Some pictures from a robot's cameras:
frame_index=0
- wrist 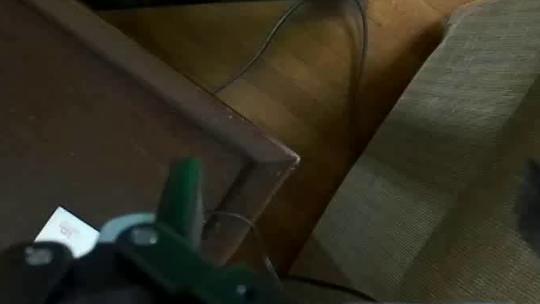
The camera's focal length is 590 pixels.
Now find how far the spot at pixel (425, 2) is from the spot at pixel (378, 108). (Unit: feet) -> 0.8 feet
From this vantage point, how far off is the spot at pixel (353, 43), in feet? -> 4.1 feet
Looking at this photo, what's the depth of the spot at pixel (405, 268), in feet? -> 2.7 feet
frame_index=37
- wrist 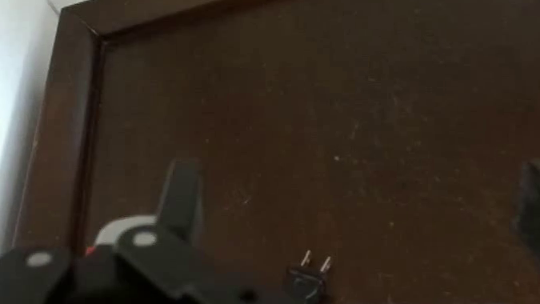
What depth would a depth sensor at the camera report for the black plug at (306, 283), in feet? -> 1.1 feet
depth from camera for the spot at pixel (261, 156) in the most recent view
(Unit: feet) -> 1.4 feet
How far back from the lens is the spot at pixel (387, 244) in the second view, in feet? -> 1.2 feet
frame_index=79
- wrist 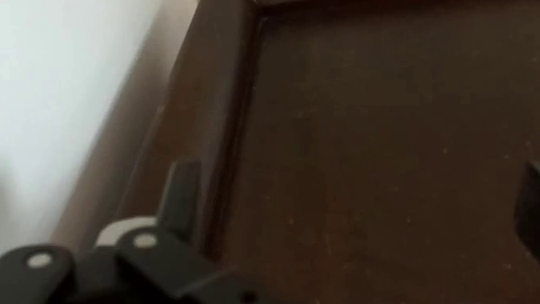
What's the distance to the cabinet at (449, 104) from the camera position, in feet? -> 0.9 feet
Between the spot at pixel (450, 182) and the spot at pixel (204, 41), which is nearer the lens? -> the spot at pixel (450, 182)
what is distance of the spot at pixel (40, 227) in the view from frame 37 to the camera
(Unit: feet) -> 1.3 feet
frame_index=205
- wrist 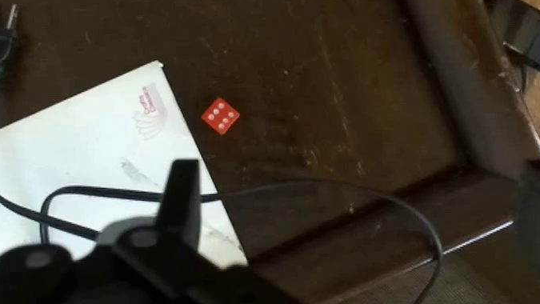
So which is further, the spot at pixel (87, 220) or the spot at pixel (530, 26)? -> the spot at pixel (530, 26)
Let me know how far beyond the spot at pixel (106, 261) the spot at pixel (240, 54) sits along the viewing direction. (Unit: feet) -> 0.7 feet
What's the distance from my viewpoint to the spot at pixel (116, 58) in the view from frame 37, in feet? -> 1.7 feet
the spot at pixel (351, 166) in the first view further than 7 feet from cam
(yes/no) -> no
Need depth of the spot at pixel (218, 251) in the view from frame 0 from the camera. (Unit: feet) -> 1.8 feet
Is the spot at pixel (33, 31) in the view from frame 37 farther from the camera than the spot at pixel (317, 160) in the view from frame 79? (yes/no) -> yes
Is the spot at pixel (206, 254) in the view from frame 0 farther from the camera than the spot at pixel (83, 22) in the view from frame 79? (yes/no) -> yes
